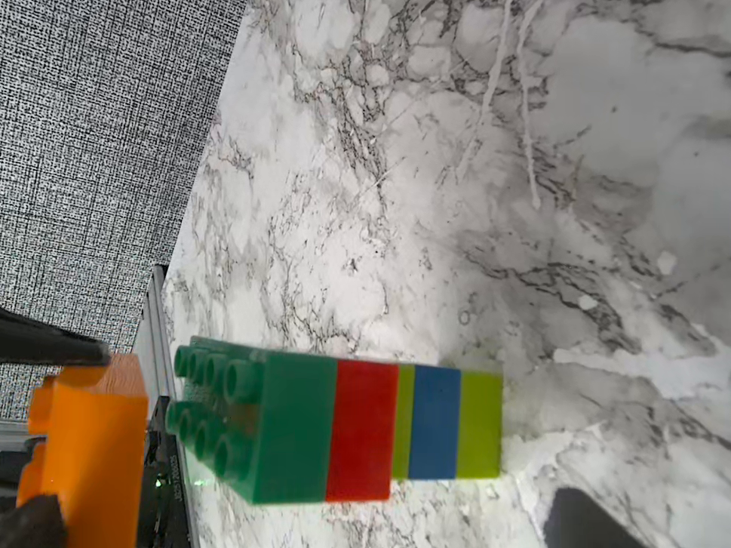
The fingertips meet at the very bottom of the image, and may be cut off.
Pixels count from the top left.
<question>Which side of the fingers is the green brick at <482, 387> on, and how far over (centimeters)?</question>
<answer>right 5.8</answer>
<question>Robot self-check: advance 20 centimeters in gripper direction; still short of the green brick at <482, 387>? Reply YES or NO.</question>
<answer>NO</answer>
